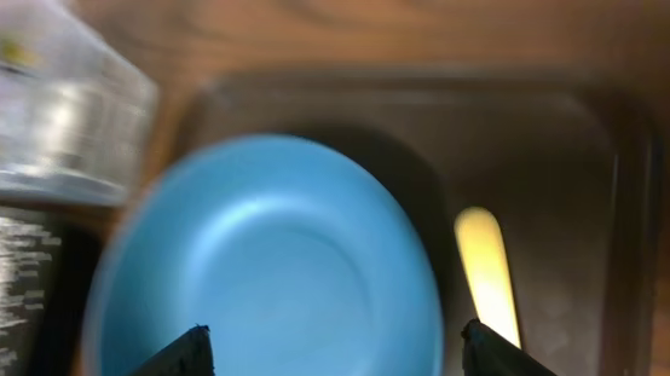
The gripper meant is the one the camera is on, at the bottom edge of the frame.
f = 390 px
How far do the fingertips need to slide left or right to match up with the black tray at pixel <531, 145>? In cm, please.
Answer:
The left-right offset of the black tray at pixel <531, 145> with respect to the end effector is 11.1 centimetres right.
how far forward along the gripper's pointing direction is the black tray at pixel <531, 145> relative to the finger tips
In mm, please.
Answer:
The approach depth from the fingertips to the black tray at pixel <531, 145> is about 142 millimetres.
